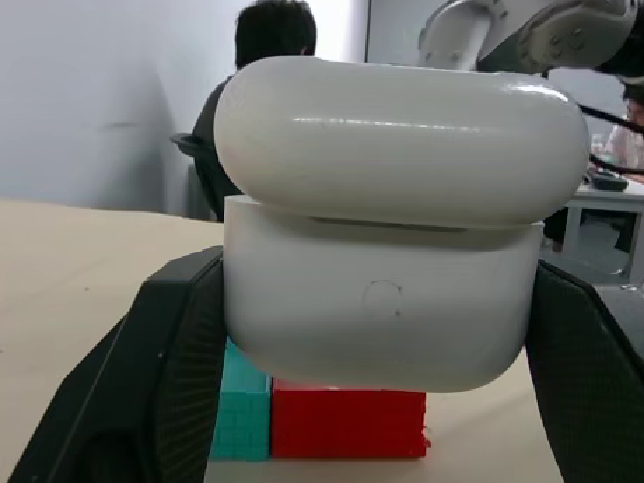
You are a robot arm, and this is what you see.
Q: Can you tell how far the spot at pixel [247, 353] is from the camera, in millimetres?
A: about 90 millimetres
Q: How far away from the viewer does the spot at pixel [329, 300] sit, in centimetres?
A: about 8.5 centimetres
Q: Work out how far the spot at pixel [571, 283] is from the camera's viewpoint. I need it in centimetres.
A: about 8.0 centimetres
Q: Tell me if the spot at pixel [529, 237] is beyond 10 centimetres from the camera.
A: no
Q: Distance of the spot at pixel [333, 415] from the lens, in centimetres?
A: about 24.7 centimetres
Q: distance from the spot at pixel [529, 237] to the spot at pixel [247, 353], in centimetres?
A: about 4.9 centimetres
